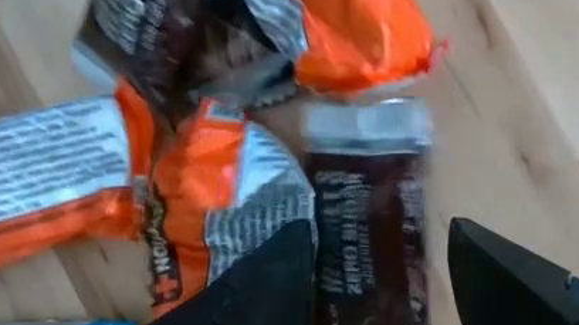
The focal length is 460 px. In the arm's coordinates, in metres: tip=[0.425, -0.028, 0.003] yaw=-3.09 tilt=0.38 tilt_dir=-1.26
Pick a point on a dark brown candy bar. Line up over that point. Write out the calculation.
Dark brown candy bar: at (368, 139)
Going straight down, the gripper lands at: (387, 237)
Error right in the picture ≈ -0.005 m
Error up in the picture ≈ 0.023 m
Picture right, in the arm's axes = (cos(yaw), sin(yaw)) = (cos(-3.09), sin(-3.09)) = (-0.999, -0.052)
Picture up, in the arm's axes = (-sin(yaw), cos(yaw)) = (0.052, -0.999)
Move = error right · picture right + error up · picture up = -0.005 · (-0.999, -0.052) + 0.023 · (0.052, -0.999) = (0.006, -0.023) m
Target = tip + move = (0.425, -0.028) + (0.006, -0.023) = (0.431, -0.051) m
Length of the move = √(0.006² + (-0.023)²) = 0.024 m
Already lined up (within 0.02 m)? 0.024 ≥ 0.02, so no
